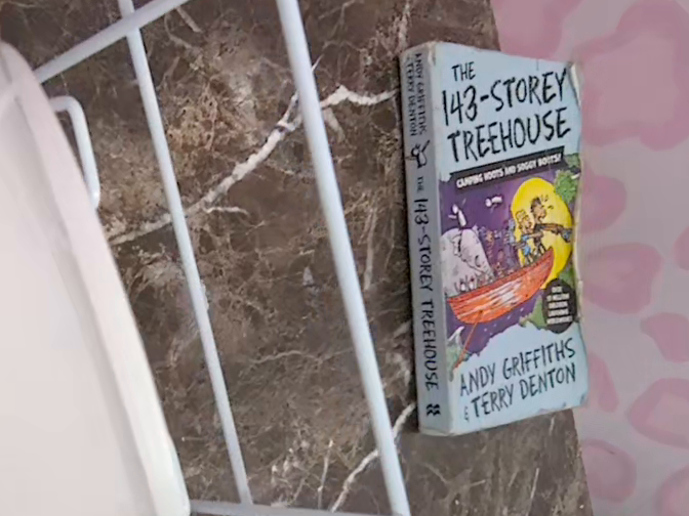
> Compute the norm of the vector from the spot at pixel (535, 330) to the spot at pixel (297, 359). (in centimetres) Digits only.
18.1
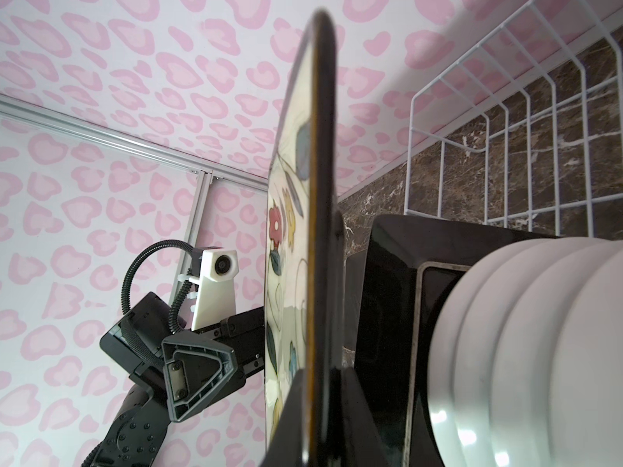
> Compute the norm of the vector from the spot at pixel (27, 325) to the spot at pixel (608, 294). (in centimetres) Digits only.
90.4
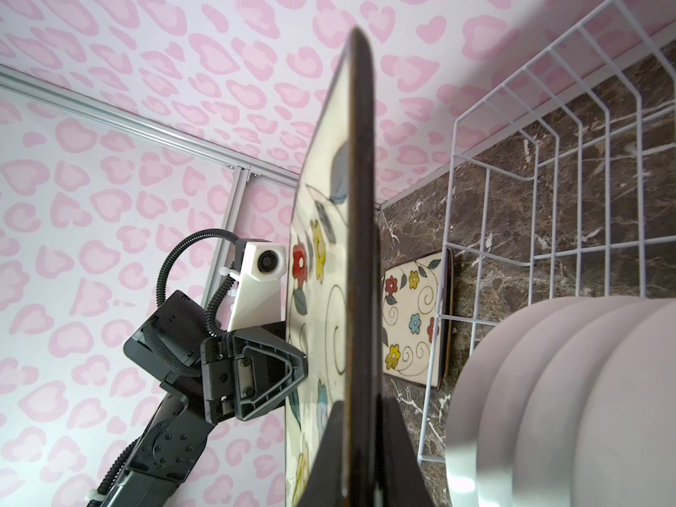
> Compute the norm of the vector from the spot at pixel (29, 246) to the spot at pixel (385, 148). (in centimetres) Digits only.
76.8
